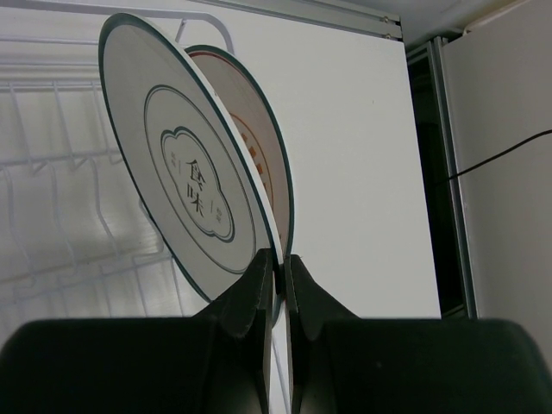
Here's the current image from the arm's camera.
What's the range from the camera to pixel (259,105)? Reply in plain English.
Looking through the camera, pixel (259,105) is about 196 millimetres away.

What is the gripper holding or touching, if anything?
The gripper's black fingers are at the edge of a round white plate with a dark rim and appear to be gripping it.

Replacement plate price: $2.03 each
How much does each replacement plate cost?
Each replacement plate costs $2.03.

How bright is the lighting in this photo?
The lighting is fairly dim, with a greyish cast over the white surfaces.

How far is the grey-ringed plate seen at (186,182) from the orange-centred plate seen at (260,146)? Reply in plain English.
The distance from the grey-ringed plate seen at (186,182) to the orange-centred plate seen at (260,146) is 47 millimetres.

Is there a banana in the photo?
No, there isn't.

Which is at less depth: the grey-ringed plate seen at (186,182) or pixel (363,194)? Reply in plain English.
In the depth comparison of the grey-ringed plate seen at (186,182) and pixel (363,194), the closer one is the grey-ringed plate seen at (186,182).

